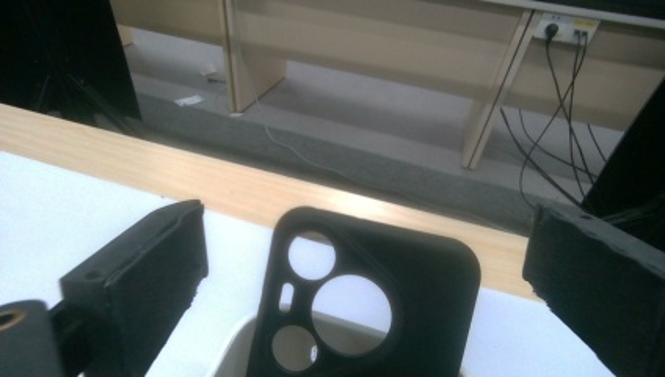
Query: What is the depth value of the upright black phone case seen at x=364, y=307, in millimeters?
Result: I'd estimate 252 millimeters.
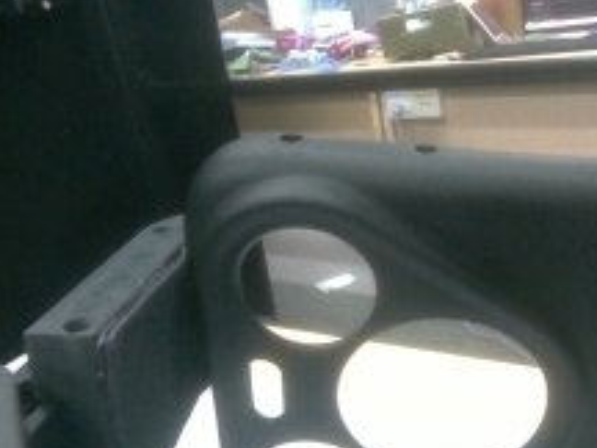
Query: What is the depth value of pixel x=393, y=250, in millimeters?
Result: I'd estimate 78 millimeters.
